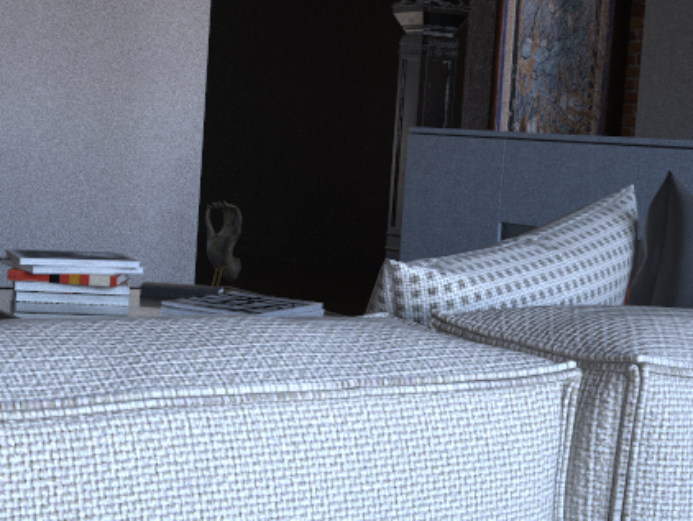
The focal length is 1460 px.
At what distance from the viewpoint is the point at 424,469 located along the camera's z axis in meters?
1.03

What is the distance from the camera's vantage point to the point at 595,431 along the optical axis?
45.7 inches

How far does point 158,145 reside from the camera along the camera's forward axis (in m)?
6.64

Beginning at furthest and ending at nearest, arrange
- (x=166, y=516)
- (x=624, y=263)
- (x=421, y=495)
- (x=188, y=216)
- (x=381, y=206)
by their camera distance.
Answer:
(x=381, y=206) → (x=188, y=216) → (x=624, y=263) → (x=421, y=495) → (x=166, y=516)

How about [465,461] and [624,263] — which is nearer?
[465,461]

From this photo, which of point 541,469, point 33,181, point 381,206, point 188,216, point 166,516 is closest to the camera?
point 166,516

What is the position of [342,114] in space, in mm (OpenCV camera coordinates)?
(-27, -850, 8505)

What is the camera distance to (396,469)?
1.02 m

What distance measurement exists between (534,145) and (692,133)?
2.79 metres

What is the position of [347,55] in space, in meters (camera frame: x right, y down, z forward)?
(0.00, -1.19, 8.46)

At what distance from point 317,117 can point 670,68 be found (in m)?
2.42

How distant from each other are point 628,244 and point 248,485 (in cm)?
83

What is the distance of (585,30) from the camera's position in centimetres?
792

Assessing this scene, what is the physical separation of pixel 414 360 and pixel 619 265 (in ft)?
2.02

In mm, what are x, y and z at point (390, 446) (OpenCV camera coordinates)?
(29, 128, 1017)

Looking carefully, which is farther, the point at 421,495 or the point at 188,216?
the point at 188,216

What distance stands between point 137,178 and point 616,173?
308cm

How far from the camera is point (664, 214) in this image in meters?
1.64

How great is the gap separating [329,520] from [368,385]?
0.32 feet

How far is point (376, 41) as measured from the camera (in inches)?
324

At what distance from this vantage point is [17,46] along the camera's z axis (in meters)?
6.21

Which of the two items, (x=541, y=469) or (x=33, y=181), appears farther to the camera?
(x=33, y=181)

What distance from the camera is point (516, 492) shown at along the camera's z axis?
1079mm
